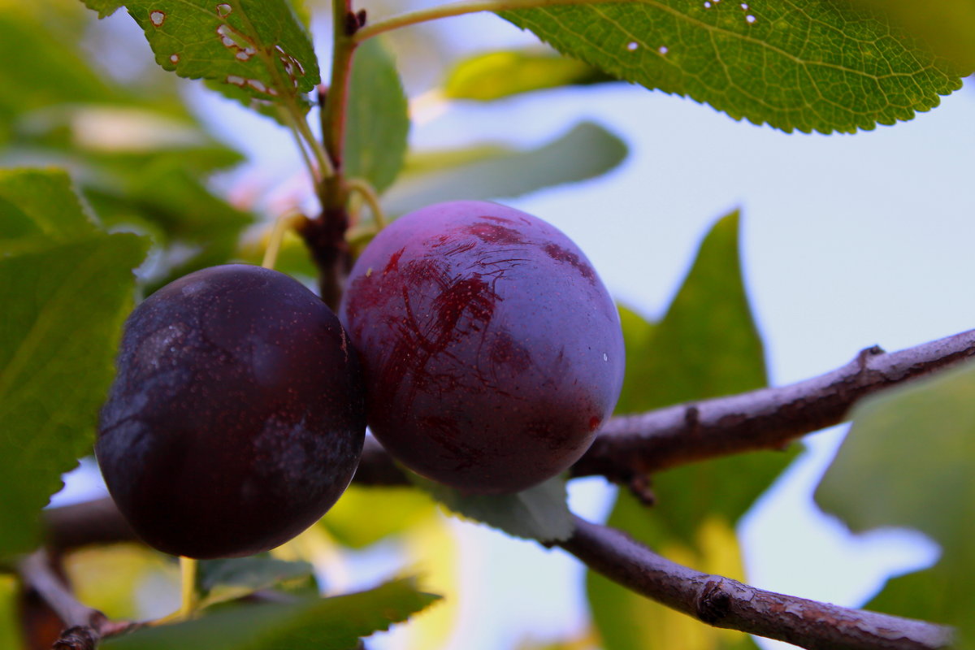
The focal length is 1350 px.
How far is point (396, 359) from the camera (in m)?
0.182
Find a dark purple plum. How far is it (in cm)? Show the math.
Pixel: (230, 413)
Opposite edges: (189, 556), (274, 273)
Apparent size = sqrt((274 - 189)**2 + (556 - 273)**2) = 295 px
True size ~ 3.8 cm
Depth = focal length * true size / apparent size = 1350 * 3.8 / 295 = 17.4 cm
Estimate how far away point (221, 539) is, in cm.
17.5
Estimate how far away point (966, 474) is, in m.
0.137
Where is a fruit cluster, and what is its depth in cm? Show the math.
Pixel: (392, 361)
Opposite edges: (96, 451), (614, 307)
Apparent size = sqrt((614 - 96)**2 + (451 - 307)**2) = 538 px
True size ~ 7.1 cm
Depth = focal length * true size / apparent size = 1350 * 7.1 / 538 = 17.8 cm
